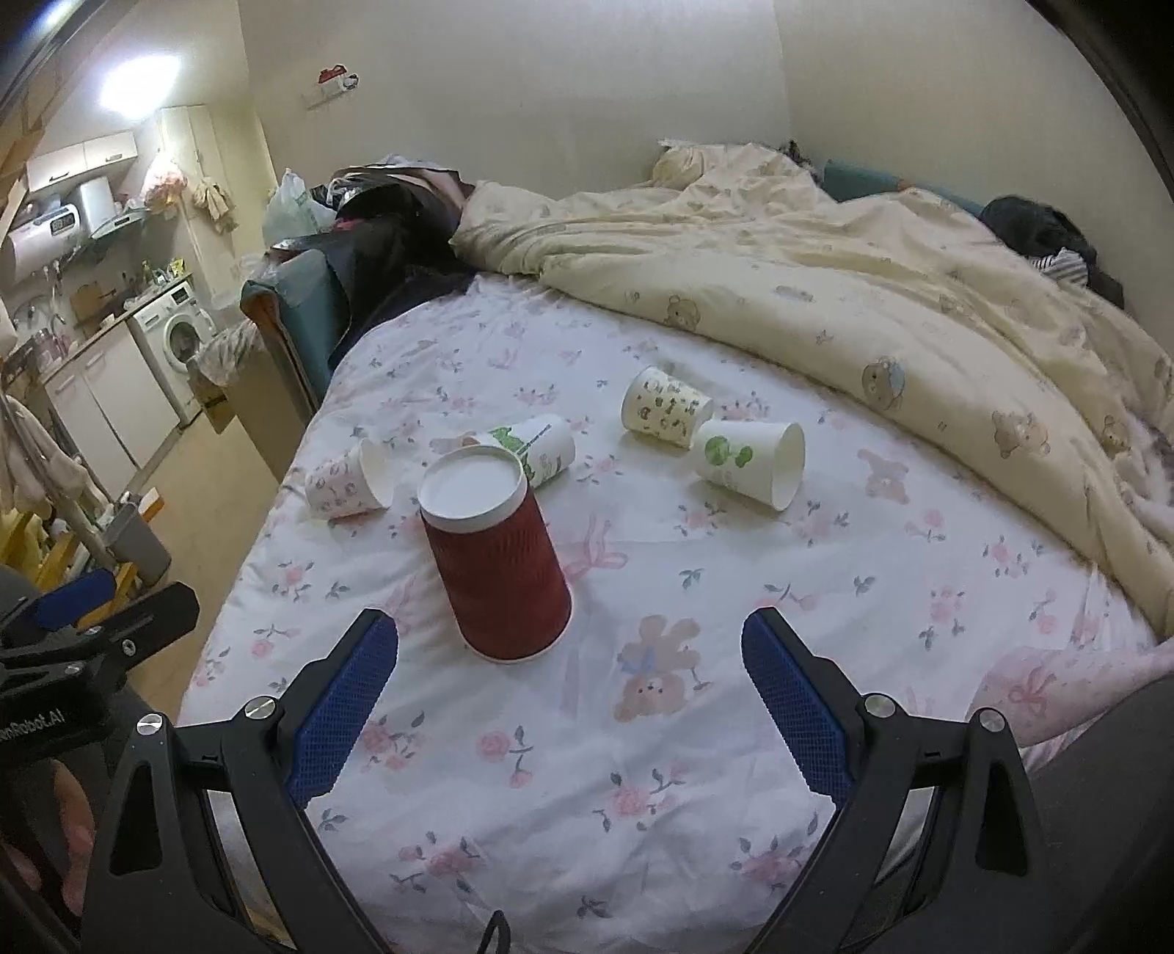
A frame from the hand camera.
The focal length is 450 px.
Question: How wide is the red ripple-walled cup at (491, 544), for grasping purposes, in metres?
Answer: 0.066 m

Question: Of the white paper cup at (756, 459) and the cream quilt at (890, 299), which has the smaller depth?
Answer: the white paper cup

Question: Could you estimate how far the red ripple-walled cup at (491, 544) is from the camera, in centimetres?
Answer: 22.9 cm

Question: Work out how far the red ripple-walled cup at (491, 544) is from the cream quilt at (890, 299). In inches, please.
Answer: 23.6 in

